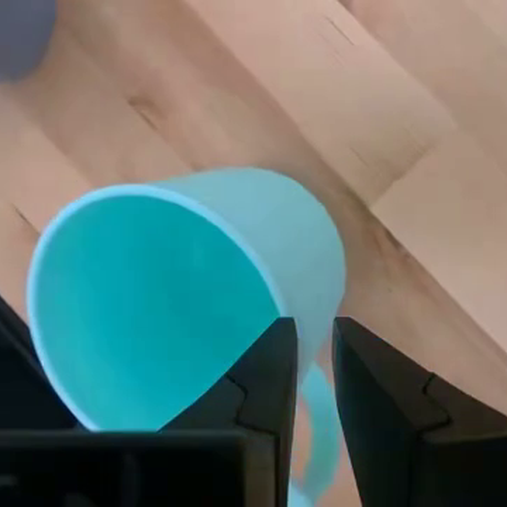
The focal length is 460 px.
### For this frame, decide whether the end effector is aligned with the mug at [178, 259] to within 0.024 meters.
no

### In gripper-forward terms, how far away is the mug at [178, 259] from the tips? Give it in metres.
0.079 meters

